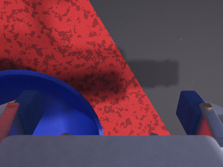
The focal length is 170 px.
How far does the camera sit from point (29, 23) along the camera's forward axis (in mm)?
139

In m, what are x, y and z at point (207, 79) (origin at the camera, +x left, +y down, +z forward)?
(-0.091, -0.004, 0.164)

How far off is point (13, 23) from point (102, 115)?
0.106 metres

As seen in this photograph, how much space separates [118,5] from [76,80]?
72 mm

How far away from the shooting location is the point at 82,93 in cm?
15.4

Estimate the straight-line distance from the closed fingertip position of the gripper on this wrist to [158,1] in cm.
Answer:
9.5

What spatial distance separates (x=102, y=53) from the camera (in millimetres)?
149

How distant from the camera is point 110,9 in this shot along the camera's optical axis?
0.143m

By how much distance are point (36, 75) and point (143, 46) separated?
3.54 inches

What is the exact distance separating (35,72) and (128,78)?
7.7 cm

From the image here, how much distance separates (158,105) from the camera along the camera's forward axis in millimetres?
164

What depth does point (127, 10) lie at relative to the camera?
0.145 meters

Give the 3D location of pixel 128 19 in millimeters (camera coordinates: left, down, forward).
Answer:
(-14, -54, 146)

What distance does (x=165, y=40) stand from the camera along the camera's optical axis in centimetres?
15.3

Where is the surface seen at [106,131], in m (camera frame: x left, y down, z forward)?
(0.004, 0.045, 0.164)

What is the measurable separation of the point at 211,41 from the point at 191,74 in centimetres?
3.3

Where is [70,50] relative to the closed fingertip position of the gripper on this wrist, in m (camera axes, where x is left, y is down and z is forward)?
(0.034, -0.041, 0.028)

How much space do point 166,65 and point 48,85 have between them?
0.103 meters

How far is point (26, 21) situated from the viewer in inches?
5.44

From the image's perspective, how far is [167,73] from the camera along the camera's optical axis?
15.9 cm

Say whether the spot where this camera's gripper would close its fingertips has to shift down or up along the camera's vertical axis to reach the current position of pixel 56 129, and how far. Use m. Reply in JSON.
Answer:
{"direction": "down", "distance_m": 0.028}

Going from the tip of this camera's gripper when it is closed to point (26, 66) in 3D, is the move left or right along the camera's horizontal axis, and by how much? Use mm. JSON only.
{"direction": "left", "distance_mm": 70}
